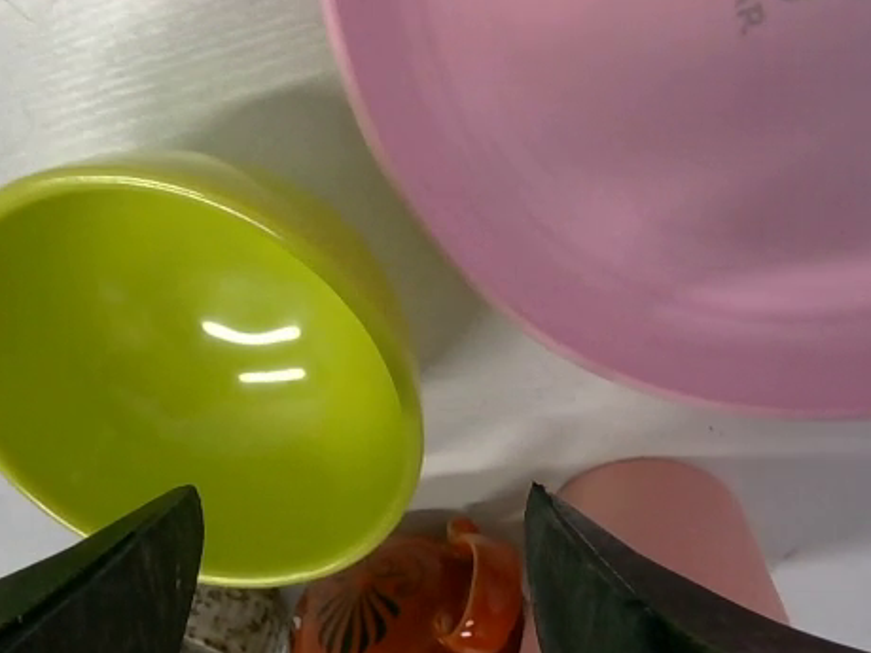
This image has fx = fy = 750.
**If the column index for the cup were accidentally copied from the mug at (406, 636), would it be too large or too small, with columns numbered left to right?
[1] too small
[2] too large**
2

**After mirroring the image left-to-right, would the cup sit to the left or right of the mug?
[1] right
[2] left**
1

